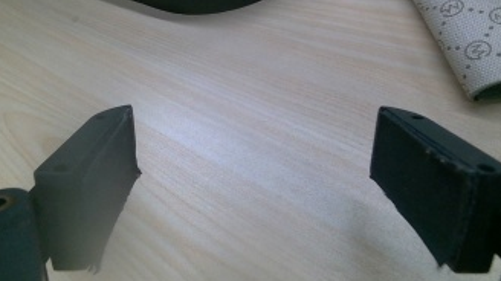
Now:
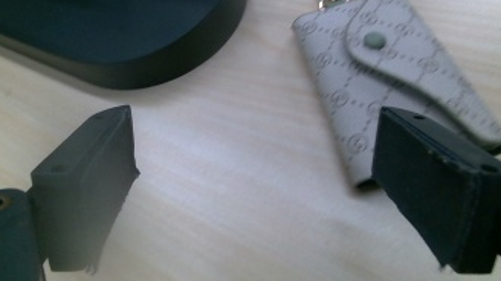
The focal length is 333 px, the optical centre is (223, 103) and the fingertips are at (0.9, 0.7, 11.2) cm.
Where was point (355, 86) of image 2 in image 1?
out of view
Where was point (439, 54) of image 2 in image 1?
out of view
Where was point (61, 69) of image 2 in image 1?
out of view
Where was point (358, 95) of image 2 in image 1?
[476, 3]
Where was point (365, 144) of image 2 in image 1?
[489, 49]
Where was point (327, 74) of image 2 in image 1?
out of view
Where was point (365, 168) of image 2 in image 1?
[490, 74]
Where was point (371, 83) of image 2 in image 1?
out of view
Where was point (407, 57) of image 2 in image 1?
out of view
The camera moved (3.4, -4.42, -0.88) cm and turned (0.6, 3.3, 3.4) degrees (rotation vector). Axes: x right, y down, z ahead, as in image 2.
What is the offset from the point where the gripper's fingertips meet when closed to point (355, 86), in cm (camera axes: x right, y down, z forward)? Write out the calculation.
Match in image 1: out of view, so can't triangulate
Depth ≈ 16.0 cm
Right of the camera = (x - centre x) * depth / focal length = (355 - 223) * 16.0 / 333 = 6.3 cm
Down from the camera = (y - centre y) * depth / focal length = (86 - 103) * 16.0 / 333 = -0.8 cm
From the fingertips = (right, down, depth) - fingertips = (6.3, -0.8, 16.0) - (0.9, 0.7, 11.2) = (5.4, -1.5, 4.8) cm
Between the fingers? no
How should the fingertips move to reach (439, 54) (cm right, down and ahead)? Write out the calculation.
Match in image 1: out of view, so can't triangulate
Depth ≈ 15.6 cm
Right of the camera = (x - centre x) * depth / focal length = (439 - 223) * 15.6 / 333 = 10.1 cm
Down from the camera = (y - centre y) * depth / focal length = (54 - 103) * 15.6 / 333 = -2.3 cm
From the fingertips = (right, down, depth) - fingertips = (10.1, -2.3, 15.6) - (0.9, 0.7, 11.2) = (9.2, -3.0, 4.4) cm
Between the fingers? no
